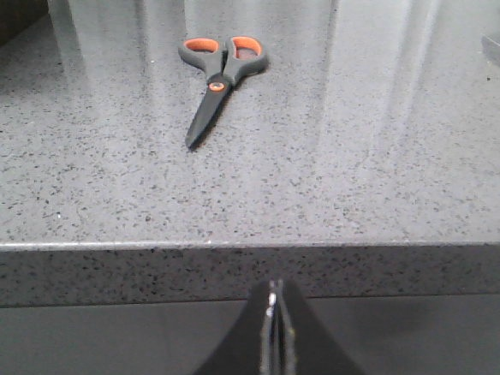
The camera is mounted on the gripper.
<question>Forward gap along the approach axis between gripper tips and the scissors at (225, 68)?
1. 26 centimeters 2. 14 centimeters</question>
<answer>1</answer>
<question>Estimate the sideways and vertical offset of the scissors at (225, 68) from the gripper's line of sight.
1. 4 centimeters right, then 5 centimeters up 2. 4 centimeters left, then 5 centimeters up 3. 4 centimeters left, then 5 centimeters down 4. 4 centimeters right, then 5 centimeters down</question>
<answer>2</answer>
